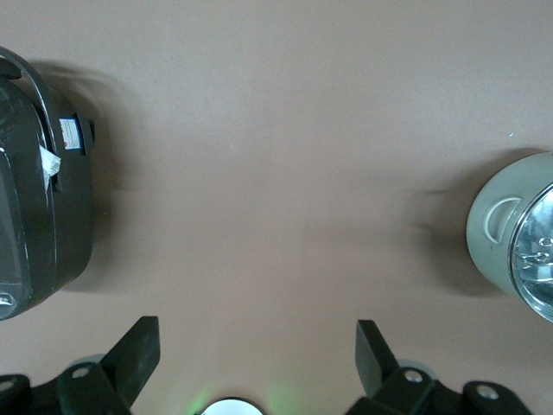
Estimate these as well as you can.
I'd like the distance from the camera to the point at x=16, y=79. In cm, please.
The point at x=16, y=79 lies at roughly 47.3 cm from the camera.
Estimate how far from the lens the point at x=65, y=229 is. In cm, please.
The depth at the point at x=65, y=229 is 51.8 cm.
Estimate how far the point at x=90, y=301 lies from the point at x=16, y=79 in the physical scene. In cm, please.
The distance separating the point at x=16, y=79 and the point at x=90, y=301 is roughly 40.4 cm.
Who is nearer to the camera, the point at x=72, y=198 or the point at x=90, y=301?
Between the point at x=72, y=198 and the point at x=90, y=301, the one that comes first in depth is the point at x=72, y=198.
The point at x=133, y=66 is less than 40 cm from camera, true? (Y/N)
N
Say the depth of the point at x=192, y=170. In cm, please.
By my estimate, the point at x=192, y=170 is 58.7 cm from the camera.
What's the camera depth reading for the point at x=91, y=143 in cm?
Looking through the camera, the point at x=91, y=143 is about 54.6 cm away.
